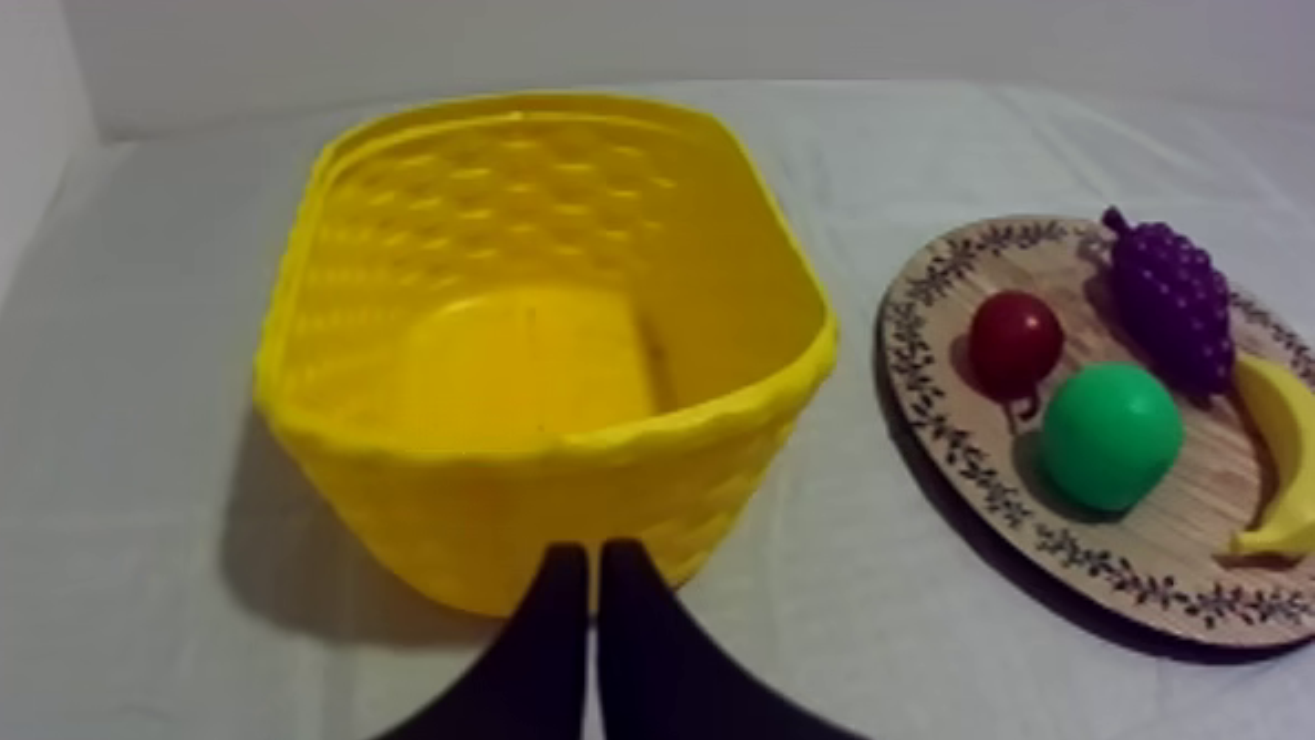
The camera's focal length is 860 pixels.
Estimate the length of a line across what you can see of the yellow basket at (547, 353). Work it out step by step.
Real size: about 18.7 cm
Opposite edges: (258, 399), (821, 293)
Size in the image = sqrt((821 - 258)^2 + (399 - 293)^2) = 573 px
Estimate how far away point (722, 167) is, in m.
0.378
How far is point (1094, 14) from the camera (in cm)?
63.7
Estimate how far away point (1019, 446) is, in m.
0.370
